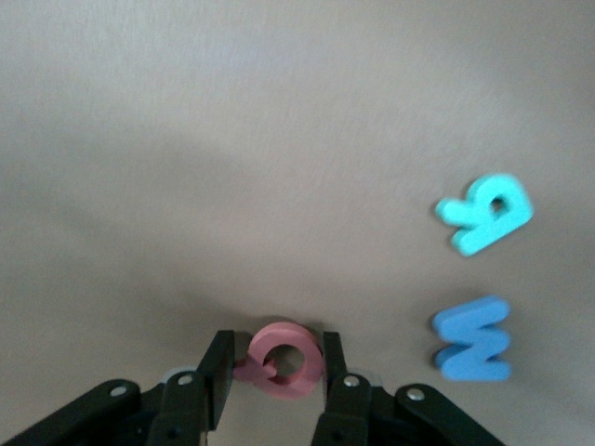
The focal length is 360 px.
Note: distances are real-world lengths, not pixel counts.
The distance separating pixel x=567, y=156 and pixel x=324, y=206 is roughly 10.9 centimeters.
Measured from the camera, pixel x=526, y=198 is 15.8 centimeters away.
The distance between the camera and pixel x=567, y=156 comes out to 15.6 centimeters.
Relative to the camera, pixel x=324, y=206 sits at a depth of 15.5 centimeters.
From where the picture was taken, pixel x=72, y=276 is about 15.4 centimeters away.
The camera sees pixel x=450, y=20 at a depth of 14.5 centimeters.
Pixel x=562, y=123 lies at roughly 15.4 centimeters from the camera.
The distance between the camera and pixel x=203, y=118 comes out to 14.6 centimeters.
